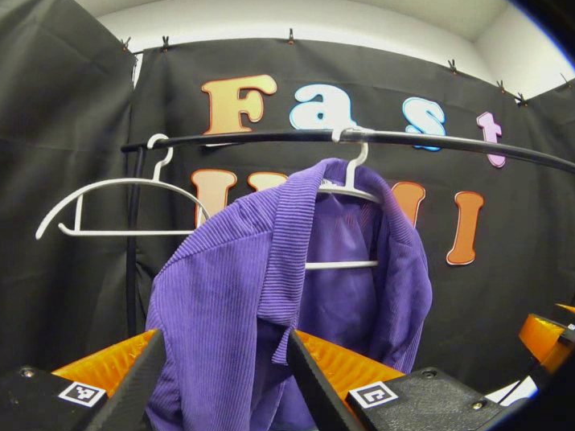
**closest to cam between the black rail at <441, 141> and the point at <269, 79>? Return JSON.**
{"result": "black rail at <441, 141>"}

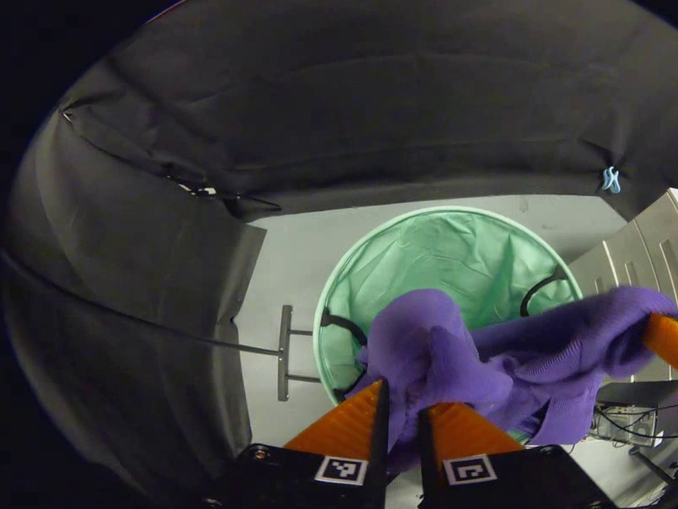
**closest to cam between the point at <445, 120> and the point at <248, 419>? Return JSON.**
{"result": "point at <445, 120>"}

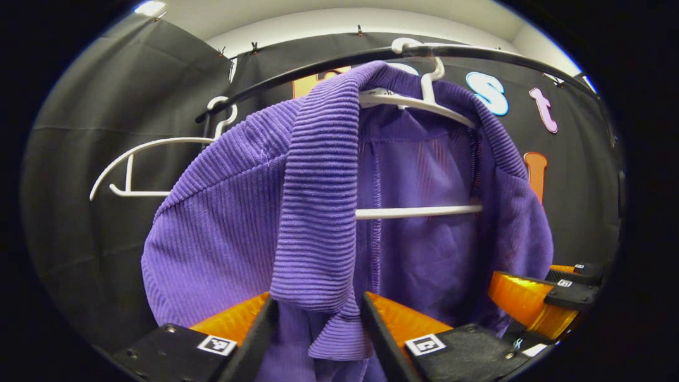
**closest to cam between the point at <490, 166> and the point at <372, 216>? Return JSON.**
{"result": "point at <372, 216>"}

